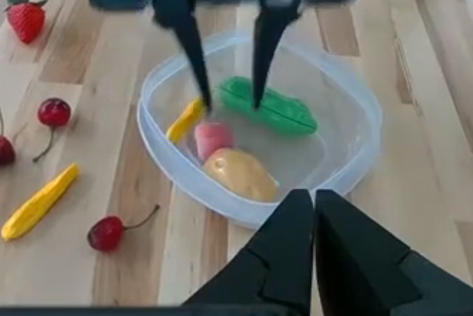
Comparing distances from the fingertips to the strawberry and to the pink fruit, the shorter one belongs to the pink fruit.
Looking down the gripper's axis, the fingertips are behind the green pepper by 27.9cm.
Moving straight along its axis, the tool tip reaches the level of the tan potato after 22.1cm.
The left-right offset of the tupperware with respect to the end effector is 5.9cm right.
Depth-wise, along the approach, the tupperware lies in front of the fingers by 32.0cm.
To grasp the tan potato, the jaws have to slide left.
